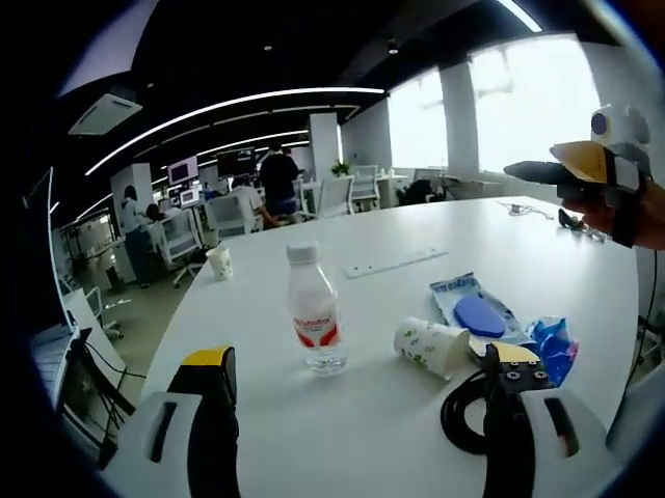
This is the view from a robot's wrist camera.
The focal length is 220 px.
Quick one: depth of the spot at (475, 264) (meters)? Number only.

0.50

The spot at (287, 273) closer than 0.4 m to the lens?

No

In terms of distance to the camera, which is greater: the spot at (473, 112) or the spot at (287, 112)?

spot at (287, 112)

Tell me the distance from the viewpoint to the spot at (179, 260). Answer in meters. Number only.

2.10

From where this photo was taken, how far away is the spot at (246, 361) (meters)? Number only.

0.28

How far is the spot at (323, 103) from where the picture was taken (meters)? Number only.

4.24

